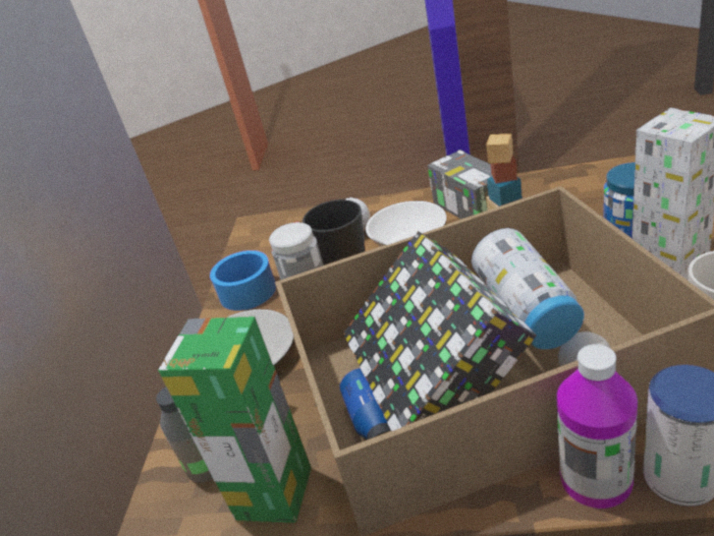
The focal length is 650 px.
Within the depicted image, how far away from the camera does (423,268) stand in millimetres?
745

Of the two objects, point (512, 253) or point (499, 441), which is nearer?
point (499, 441)

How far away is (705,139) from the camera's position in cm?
74.5

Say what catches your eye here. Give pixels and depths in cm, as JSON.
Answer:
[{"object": "box", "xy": [677, 186], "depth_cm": 77.2}, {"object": "jar", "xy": [528, 287], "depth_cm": 71.2}]

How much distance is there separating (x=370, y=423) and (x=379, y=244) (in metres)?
0.364

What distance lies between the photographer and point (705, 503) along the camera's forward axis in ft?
1.950

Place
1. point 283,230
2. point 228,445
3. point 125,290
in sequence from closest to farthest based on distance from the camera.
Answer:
point 228,445 < point 283,230 < point 125,290

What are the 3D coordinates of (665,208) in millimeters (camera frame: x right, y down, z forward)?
(380, -73, 801)

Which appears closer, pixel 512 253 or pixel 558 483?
pixel 558 483

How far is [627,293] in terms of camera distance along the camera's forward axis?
786 millimetres

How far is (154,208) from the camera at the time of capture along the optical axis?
1.236 meters

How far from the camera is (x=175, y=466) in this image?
76.9 centimetres

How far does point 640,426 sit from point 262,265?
1.870 ft

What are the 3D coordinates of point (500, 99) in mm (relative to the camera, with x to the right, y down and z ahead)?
(498, -583, 2264)

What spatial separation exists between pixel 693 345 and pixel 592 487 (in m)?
0.175

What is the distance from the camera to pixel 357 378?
0.754 m

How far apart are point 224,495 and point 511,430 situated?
0.964 ft

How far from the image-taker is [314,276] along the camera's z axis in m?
0.829
